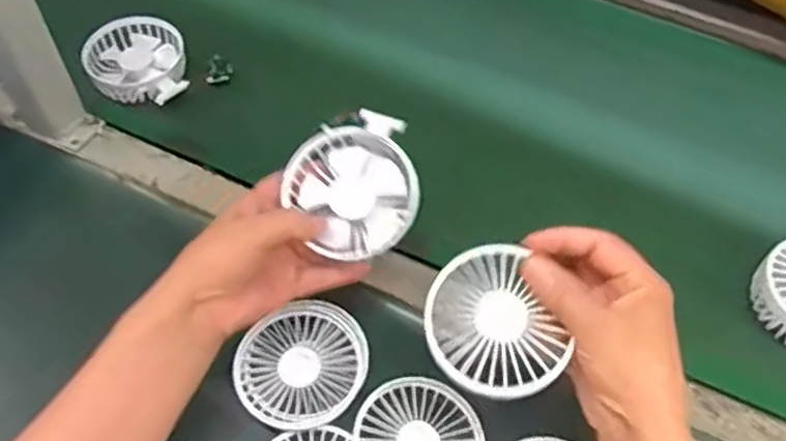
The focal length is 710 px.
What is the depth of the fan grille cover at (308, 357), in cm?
49.8
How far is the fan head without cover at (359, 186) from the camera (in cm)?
49.1
